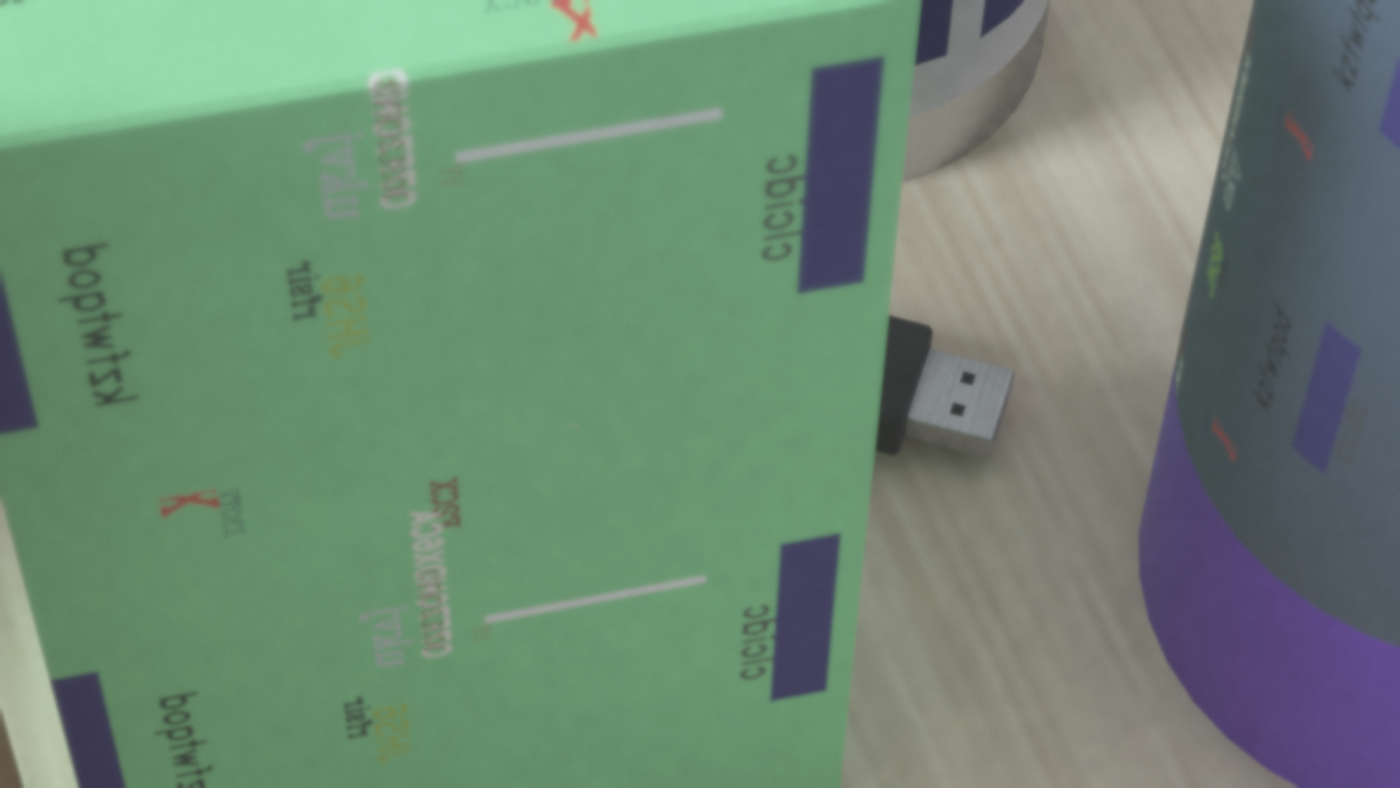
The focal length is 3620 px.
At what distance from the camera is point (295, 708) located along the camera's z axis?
0.40 m

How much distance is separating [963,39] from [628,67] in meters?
0.17

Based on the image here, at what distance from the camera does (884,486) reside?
1.580ft

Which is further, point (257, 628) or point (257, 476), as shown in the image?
point (257, 628)

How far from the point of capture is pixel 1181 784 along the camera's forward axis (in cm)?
45.7

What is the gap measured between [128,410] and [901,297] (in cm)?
17.2

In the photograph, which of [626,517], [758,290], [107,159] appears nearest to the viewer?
[107,159]

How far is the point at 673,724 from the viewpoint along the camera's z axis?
426 mm

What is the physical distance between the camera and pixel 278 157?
323 mm

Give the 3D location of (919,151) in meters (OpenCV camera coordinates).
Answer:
(0.031, -0.034, 0.506)

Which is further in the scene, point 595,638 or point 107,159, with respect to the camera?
point 595,638

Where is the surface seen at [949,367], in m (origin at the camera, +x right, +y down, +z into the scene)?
(0.033, -0.004, 0.484)

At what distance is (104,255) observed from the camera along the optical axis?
0.33 metres

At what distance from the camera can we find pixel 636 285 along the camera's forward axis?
13.83 inches

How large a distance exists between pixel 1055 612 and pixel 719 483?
9.9 cm

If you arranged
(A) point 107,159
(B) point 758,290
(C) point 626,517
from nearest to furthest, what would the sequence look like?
1. (A) point 107,159
2. (B) point 758,290
3. (C) point 626,517

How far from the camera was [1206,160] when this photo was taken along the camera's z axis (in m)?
0.51

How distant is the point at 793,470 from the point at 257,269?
74 mm

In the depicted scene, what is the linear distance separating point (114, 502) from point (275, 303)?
0.112 feet

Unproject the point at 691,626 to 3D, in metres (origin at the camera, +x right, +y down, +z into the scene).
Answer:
(-0.001, 0.026, 0.408)

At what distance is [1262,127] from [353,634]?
0.11 m

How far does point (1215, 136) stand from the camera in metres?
0.52
